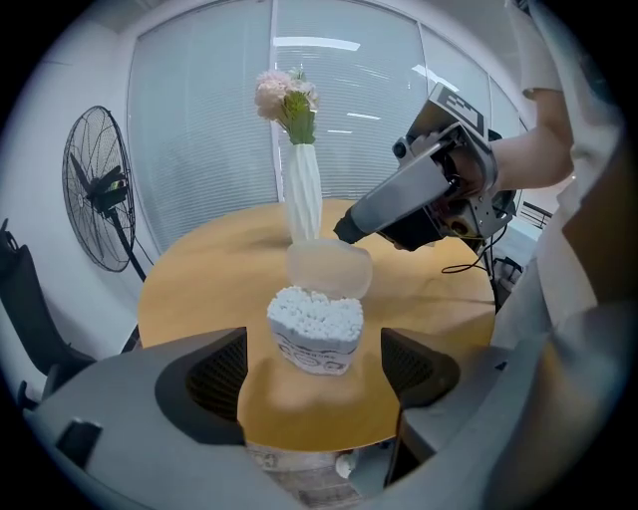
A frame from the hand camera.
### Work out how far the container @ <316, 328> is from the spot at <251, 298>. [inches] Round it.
6in

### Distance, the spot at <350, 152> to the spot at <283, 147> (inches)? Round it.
16in

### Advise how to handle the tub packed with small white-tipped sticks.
Keep it upright and grip gently

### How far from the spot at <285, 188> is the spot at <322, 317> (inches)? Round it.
9in

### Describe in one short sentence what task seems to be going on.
Two grippers seem to be handling a tub of cotton swabs and its clear lid on a table.

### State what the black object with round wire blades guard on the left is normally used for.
Blowing air to cool people

